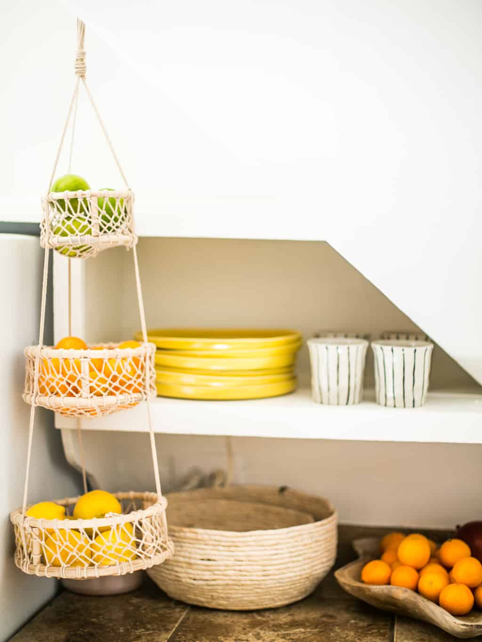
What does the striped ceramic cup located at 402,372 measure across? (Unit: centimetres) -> 8.7 centimetres, roughly.
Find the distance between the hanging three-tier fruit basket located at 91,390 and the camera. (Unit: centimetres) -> It's about 164.7 centimetres away.
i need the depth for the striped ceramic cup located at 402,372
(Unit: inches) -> Roughly 69.7 inches from the viewpoint.
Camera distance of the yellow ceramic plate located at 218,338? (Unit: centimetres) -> Approximately 193.0 centimetres.
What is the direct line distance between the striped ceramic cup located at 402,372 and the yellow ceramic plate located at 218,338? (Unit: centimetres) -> About 33.9 centimetres, straight-line.
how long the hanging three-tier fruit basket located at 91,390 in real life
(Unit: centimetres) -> That's around 81.1 centimetres.
